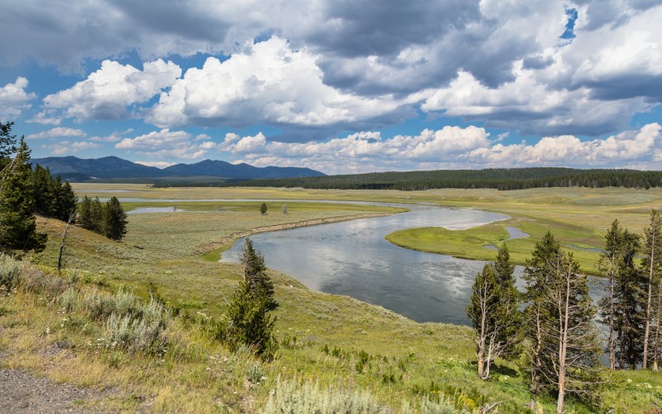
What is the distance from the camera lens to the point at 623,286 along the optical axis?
94.0ft

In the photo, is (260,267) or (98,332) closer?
(98,332)

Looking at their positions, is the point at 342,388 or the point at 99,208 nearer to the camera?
the point at 342,388

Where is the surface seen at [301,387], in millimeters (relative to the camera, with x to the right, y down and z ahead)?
(-664, 4085, 7770)

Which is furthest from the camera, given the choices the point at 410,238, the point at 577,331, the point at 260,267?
the point at 410,238

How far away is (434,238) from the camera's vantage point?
7600cm

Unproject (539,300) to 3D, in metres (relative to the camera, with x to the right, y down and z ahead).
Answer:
(11.37, 5.13, 18.78)

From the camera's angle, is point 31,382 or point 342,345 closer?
point 31,382

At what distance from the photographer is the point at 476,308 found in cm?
2106

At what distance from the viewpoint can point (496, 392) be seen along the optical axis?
15930 millimetres

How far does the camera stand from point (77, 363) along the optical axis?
7184mm

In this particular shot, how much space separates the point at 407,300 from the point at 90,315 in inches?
1361

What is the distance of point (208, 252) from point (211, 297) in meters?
36.1

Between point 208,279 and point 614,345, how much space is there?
37.9 m

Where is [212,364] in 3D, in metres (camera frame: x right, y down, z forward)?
(-3.02, 4.01, 8.74)

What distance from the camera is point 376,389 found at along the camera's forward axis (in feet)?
35.9

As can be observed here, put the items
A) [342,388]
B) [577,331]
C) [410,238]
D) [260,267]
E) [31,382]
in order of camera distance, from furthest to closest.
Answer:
[410,238]
[260,267]
[577,331]
[342,388]
[31,382]

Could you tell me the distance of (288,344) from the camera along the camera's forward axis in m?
16.4

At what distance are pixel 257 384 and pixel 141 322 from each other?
3.59m

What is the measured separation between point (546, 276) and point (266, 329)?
2507cm

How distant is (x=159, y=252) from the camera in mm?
60906

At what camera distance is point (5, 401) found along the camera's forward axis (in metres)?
5.80

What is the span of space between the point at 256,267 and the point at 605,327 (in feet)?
113
